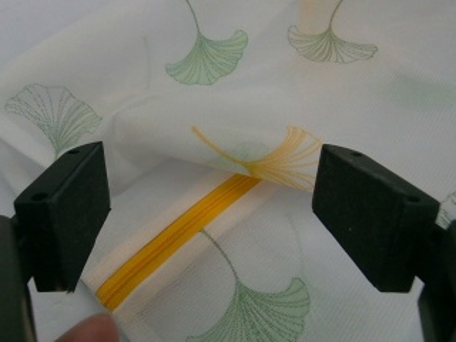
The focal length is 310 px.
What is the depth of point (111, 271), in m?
0.14
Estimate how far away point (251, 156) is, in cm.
16.1
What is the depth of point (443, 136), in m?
0.18
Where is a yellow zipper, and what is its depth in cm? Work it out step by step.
Location: (141, 265)
Opposite edges: (102, 301), (244, 176)
Size in the image = sqrt((244 - 102)**2 + (301 - 176)**2) = 189 px
True size ~ 9.2 cm
Distance from the camera = focal length * true size / size in the image = 310 * 9.2 / 189 = 15.1 cm
